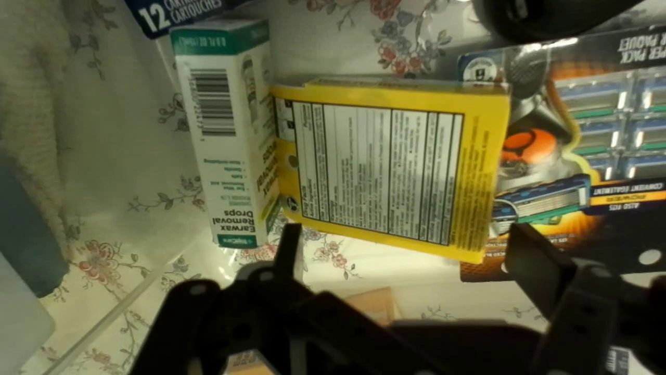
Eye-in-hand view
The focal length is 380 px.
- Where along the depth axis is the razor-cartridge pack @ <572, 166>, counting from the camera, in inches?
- 7.3 in
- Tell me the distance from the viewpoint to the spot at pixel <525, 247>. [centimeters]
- 14.5 cm
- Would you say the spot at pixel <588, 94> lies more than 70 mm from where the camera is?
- yes
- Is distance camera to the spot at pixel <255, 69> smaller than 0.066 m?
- no
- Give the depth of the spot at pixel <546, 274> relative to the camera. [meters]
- 0.131 m
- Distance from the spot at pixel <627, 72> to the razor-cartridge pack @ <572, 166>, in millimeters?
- 46 mm
